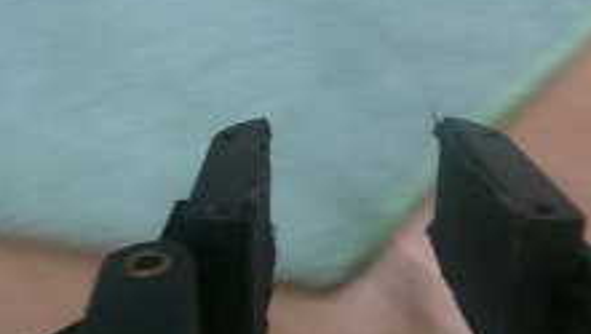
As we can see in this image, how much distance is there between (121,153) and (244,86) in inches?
1.49

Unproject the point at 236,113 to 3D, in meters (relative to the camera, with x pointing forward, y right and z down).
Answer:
(0.158, -0.016, -0.015)

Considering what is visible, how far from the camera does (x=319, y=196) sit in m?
0.15

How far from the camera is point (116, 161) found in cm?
15.5

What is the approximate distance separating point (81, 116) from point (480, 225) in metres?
0.12

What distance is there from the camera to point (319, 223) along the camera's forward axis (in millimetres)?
144

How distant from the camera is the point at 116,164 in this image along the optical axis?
0.15 m

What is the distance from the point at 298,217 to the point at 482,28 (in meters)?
0.08

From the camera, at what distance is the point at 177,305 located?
0.207 ft

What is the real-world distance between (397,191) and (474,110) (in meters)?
0.03

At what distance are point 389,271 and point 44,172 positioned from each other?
94mm

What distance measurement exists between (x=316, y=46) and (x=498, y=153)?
0.09 m

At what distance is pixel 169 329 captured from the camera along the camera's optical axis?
60mm

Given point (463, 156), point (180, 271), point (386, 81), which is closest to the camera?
point (180, 271)

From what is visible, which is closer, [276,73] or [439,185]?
[439,185]

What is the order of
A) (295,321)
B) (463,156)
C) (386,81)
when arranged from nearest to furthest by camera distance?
(463,156) < (295,321) < (386,81)

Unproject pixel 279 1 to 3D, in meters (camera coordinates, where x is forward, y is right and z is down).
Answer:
(0.173, -0.005, -0.050)

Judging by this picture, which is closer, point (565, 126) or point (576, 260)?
point (576, 260)

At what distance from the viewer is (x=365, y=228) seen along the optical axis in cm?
14.3

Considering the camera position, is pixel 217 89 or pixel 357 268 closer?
pixel 357 268

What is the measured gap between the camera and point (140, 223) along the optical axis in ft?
0.48

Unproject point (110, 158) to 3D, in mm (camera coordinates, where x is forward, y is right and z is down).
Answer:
(156, -49, -2)

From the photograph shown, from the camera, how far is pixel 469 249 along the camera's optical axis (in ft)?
0.29
